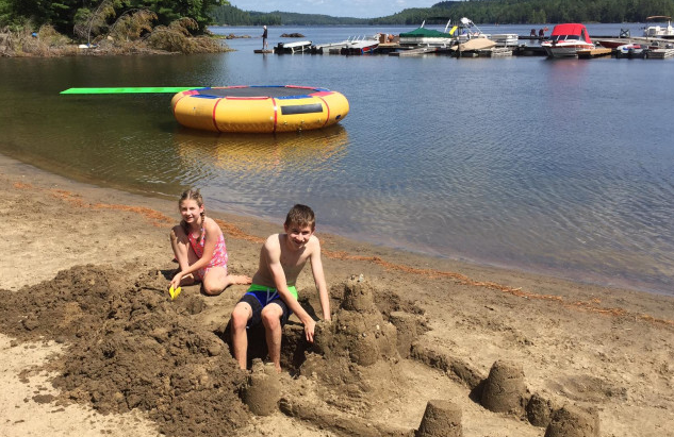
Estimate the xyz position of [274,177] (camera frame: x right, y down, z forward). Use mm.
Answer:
(-1233, -813, 12824)

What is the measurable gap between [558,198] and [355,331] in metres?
7.95

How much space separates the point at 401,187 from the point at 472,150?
408 cm

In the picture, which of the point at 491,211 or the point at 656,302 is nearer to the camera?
the point at 656,302

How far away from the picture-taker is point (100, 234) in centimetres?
791

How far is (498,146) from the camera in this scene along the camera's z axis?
15.9m

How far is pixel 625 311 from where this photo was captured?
660cm

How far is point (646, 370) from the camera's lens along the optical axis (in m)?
5.18

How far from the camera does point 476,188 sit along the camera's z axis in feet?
38.8

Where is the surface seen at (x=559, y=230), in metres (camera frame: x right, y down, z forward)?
(3.19, 0.17, 9.63)

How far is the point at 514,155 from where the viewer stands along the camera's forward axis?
14774 millimetres

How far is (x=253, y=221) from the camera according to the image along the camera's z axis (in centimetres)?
975

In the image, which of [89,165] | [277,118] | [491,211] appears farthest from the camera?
[277,118]

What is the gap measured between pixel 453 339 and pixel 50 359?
3.12m

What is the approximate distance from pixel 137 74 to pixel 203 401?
1260 inches

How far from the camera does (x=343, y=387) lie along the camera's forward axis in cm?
428

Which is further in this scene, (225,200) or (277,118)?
(277,118)

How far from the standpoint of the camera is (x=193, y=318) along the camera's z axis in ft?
16.3

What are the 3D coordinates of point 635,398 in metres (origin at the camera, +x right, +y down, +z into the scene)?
(2.08, 1.26, 4.72)

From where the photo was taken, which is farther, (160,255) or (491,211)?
(491,211)

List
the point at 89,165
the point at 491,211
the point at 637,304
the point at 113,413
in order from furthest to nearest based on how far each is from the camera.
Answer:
the point at 89,165 → the point at 491,211 → the point at 637,304 → the point at 113,413

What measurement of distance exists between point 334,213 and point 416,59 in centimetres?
4301

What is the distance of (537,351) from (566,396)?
0.72 metres
